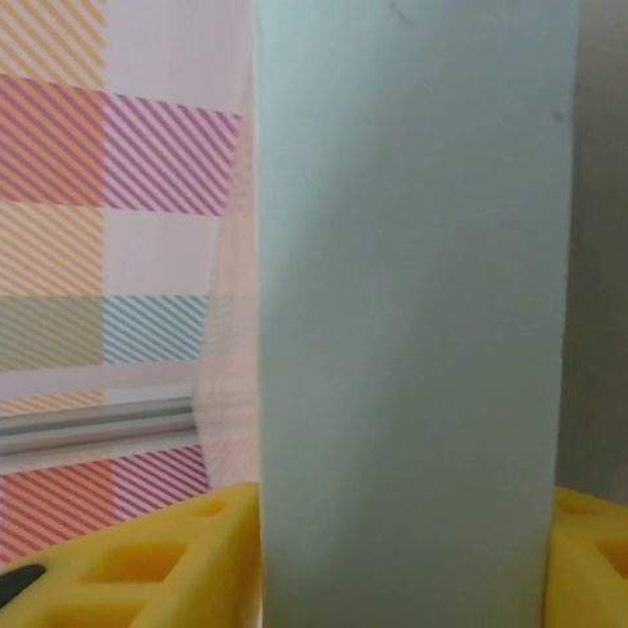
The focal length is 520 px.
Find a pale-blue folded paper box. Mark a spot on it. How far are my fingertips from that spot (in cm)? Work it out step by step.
Where the fingertips would meet: at (389, 510), depth ≈ 9.3 cm
Pale-blue folded paper box: at (412, 327), depth ≈ 6.9 cm
Forward = object depth - fingertip depth = 6.9 - 9.3 = -2.4 cm
Right of the fingertips ≈ 0.3 cm
Down from the fingertips ≈ -3.4 cm
Total distance = √(forward² + right² + down²) = √((-2.4)² + 0.3² + (-3.4)²) = 4.2 cm
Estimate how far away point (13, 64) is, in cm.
29.8
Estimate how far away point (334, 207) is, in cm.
6.9
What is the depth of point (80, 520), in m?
0.462
